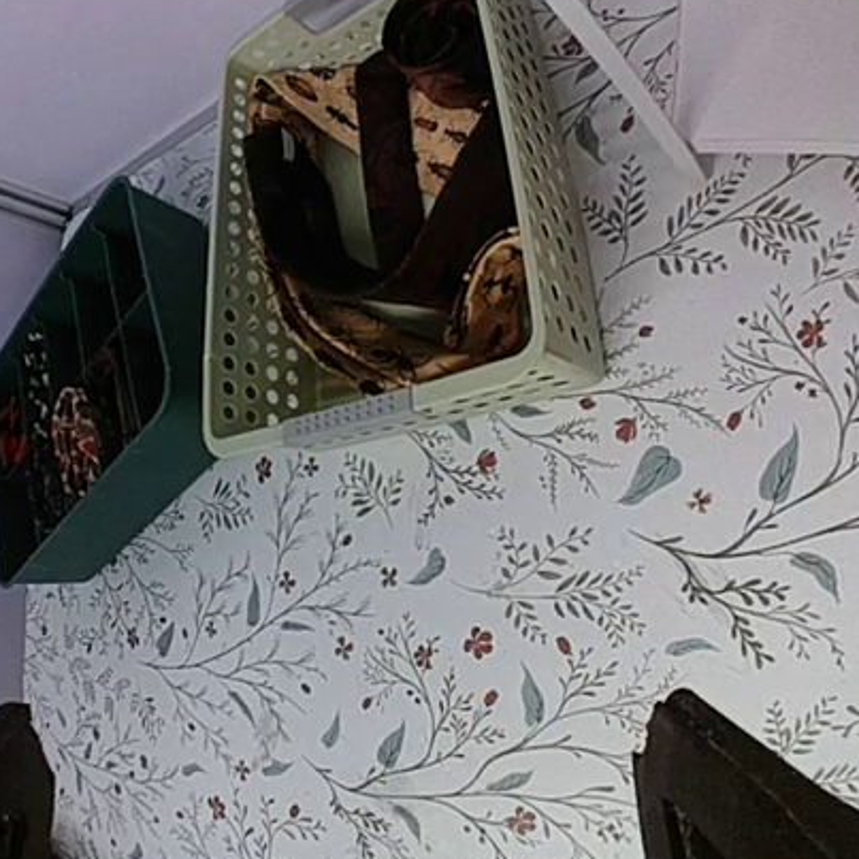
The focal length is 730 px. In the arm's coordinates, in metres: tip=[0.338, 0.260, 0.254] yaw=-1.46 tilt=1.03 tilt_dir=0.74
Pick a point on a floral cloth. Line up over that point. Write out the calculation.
Floral cloth: pixel (378, 666)
Where the gripper would land: (748, 626)
Gap right in the picture ≈ -0.205 m
Gap up in the picture ≈ -0.011 m
Picture right, in the arm's axes = (cos(yaw), sin(yaw)) = (cos(-1.46), sin(-1.46)) = (0.111, -0.994)
Picture up, in the arm's axes = (-sin(yaw), cos(yaw)) = (0.994, 0.111)
Move = gap right × picture right + gap up × picture up = -0.205 × (0.111, -0.994) + (-0.011) × (0.994, 0.111) = (-0.034, 0.203) m
Target = tip + move = (0.338, 0.260) + (-0.034, 0.203) = (0.304, 0.463) m
Length of the move = √((-0.034)² + 0.203²) = 0.206 m
Lined up to begin with (within 0.02 m)? 0.206 ≥ 0.02, so no
